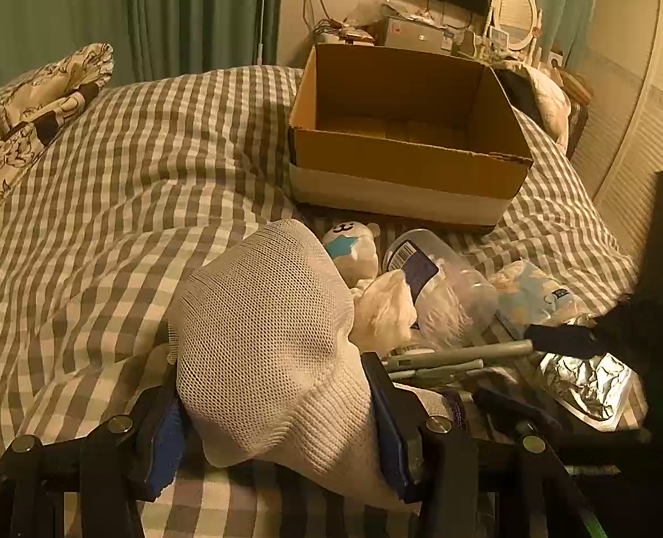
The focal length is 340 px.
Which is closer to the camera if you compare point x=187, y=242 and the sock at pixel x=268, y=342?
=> the sock at pixel x=268, y=342
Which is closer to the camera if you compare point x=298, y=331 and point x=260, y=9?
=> point x=298, y=331
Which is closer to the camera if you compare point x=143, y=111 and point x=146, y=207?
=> point x=146, y=207
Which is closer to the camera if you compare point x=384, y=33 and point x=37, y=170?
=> point x=37, y=170
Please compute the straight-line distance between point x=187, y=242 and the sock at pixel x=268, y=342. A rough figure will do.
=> 14cm
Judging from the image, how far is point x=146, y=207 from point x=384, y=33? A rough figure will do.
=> 174cm
